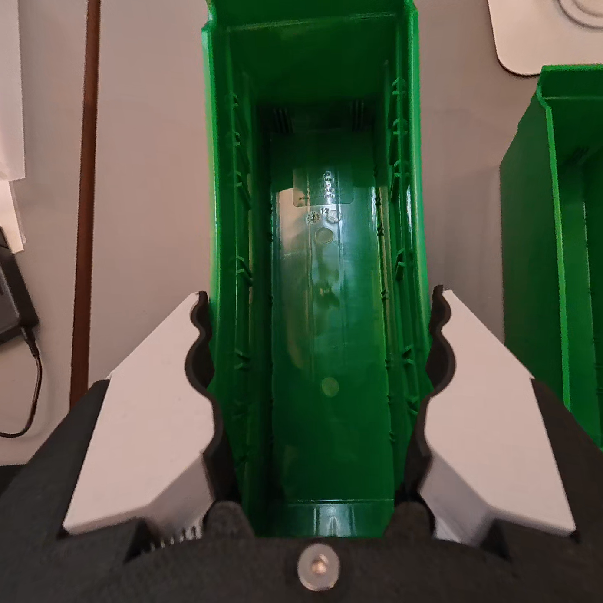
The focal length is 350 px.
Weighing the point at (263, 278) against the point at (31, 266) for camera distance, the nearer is the point at (263, 278).
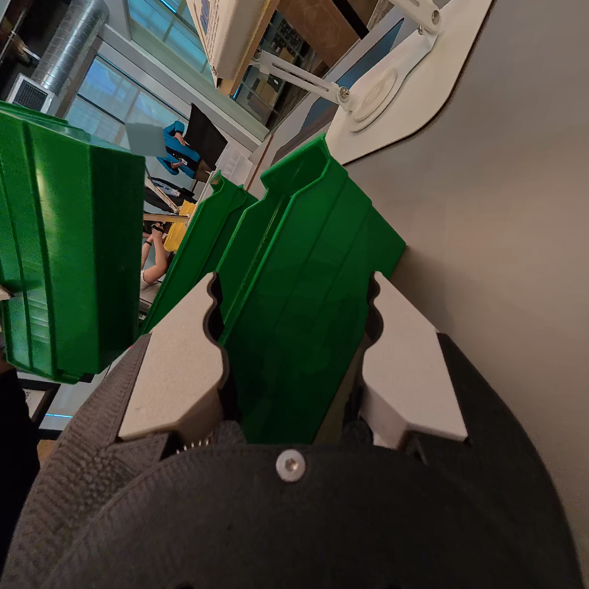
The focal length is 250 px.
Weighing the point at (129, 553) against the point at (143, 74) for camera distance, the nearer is the point at (129, 553).
